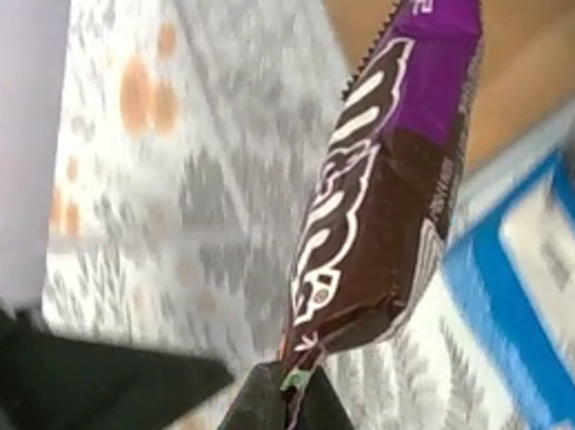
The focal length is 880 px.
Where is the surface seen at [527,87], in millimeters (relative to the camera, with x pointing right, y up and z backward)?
(78, 41, -284)

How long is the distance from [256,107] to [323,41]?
0.203ft

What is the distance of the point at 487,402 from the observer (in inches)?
12.69

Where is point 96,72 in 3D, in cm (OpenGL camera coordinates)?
(-13.0, 9.7, -60.3)

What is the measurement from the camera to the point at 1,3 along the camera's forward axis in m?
0.633

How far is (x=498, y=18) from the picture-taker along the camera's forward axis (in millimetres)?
293

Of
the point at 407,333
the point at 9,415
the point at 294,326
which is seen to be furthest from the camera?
the point at 407,333

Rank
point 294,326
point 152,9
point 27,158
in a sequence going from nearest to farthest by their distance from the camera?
1. point 294,326
2. point 152,9
3. point 27,158

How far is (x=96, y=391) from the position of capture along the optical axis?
31.4 centimetres

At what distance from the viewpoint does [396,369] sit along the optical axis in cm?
36.3

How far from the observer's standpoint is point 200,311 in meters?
0.500

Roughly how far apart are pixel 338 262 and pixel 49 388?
21.8 cm

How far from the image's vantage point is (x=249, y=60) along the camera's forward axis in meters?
0.443

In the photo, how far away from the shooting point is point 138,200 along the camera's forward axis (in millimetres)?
561

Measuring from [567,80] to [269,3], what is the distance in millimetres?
192

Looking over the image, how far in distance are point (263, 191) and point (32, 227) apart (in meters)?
0.342

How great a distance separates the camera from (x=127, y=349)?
0.322 meters

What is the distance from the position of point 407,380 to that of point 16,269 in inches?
18.20

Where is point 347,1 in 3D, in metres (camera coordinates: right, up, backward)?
(0.024, 0.086, -0.358)

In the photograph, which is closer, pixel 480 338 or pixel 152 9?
pixel 480 338

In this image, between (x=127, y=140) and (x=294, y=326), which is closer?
(x=294, y=326)

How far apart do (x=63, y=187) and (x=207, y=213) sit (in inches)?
8.71

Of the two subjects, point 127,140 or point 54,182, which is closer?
point 127,140
